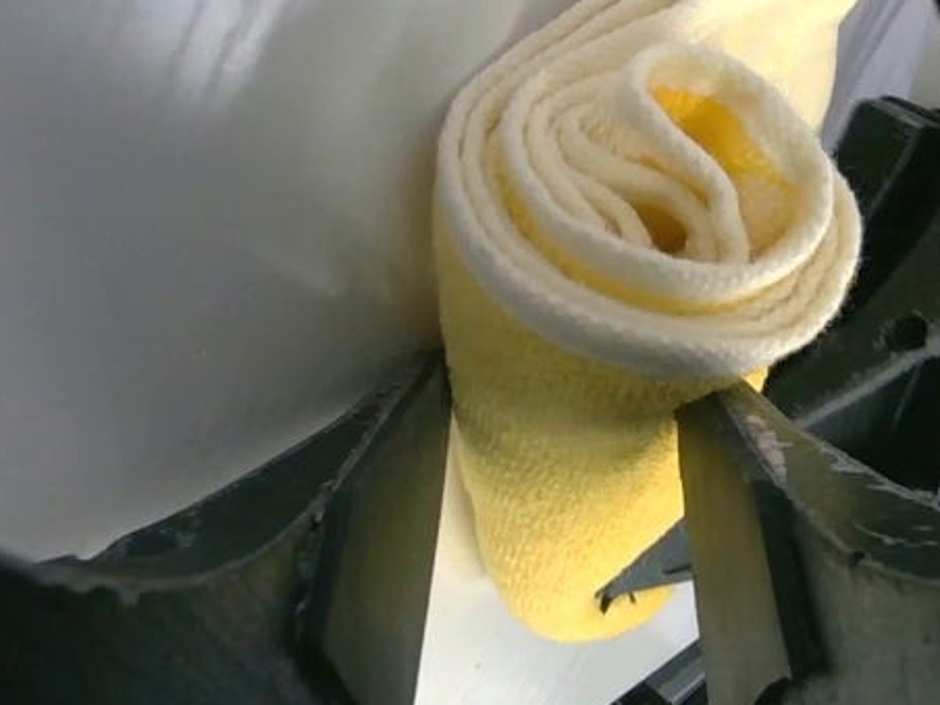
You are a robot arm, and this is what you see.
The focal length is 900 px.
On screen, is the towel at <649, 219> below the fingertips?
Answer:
No.
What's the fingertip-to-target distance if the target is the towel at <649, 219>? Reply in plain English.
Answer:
38 millimetres away.
